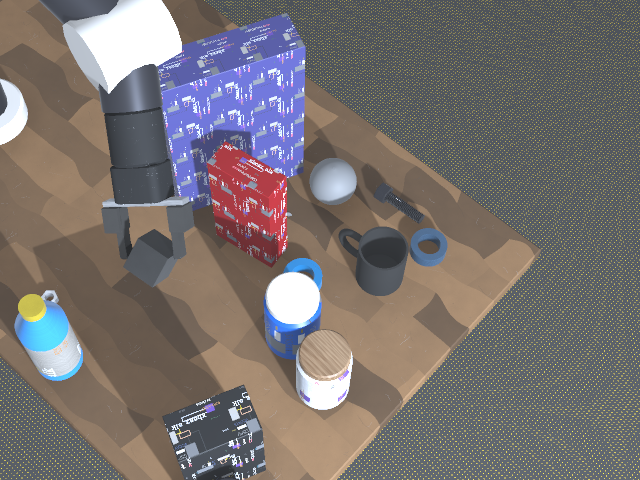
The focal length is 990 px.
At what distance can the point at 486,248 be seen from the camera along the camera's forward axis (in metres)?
1.396

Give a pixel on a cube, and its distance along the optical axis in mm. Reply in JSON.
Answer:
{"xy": [151, 258], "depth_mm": 1038}

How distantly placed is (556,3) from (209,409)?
205.6cm

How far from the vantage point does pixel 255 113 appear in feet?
4.191

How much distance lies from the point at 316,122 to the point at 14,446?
43.79 inches

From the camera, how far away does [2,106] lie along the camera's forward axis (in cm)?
143.7

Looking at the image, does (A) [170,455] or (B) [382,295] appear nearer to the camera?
(A) [170,455]

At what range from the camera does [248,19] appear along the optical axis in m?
2.742

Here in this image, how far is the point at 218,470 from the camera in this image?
1.155 meters

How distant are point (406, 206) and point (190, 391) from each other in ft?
1.303

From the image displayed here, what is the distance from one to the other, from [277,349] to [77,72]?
1.856ft

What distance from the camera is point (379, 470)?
2.137 metres

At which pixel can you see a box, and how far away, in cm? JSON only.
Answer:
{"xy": [234, 102], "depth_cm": 124.0}

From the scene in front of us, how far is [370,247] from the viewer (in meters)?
1.359

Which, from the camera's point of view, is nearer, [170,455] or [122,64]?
[122,64]

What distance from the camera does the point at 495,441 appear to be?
217.5 cm

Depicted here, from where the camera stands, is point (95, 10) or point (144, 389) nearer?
point (95, 10)

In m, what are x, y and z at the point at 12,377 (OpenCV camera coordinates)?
(-0.687, 0.307, 2.220)

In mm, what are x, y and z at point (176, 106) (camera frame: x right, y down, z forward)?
(-173, -161, 1199)
